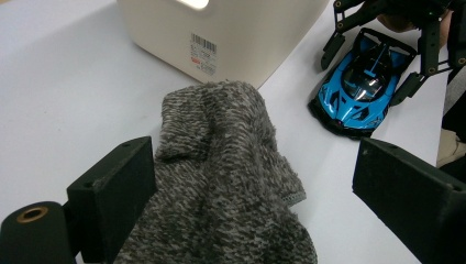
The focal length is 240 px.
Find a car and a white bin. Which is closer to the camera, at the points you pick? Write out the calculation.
Car: at (348, 106), depth ≈ 23.0 cm
White bin: at (229, 41), depth ≈ 17.9 cm
Comparison: 17.9 < 23.0
Closer: white bin
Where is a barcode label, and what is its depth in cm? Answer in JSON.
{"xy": [208, 45], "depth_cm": 19.4}
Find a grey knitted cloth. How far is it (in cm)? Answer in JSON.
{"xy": [218, 218], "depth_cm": 10.7}
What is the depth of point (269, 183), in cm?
16.0
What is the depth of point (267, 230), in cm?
11.0
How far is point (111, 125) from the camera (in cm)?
21.4
